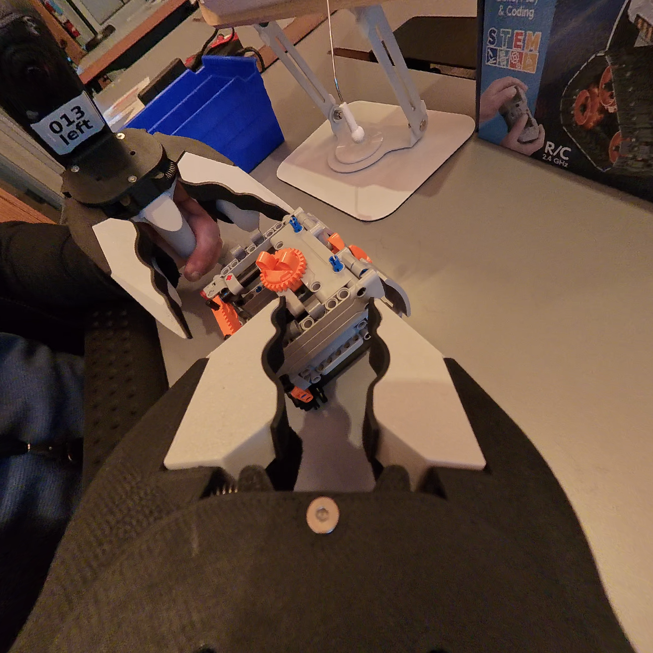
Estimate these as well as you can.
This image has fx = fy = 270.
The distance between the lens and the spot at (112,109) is 97.4 cm.
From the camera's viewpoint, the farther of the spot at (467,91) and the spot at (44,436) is the spot at (467,91).
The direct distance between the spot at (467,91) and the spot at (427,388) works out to 41.2 cm.
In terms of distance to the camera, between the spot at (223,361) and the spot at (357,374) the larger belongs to the spot at (357,374).
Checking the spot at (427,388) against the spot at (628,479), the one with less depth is the spot at (427,388).
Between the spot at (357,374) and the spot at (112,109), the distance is 135.6 cm.
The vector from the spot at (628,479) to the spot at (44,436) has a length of 45.9 cm.
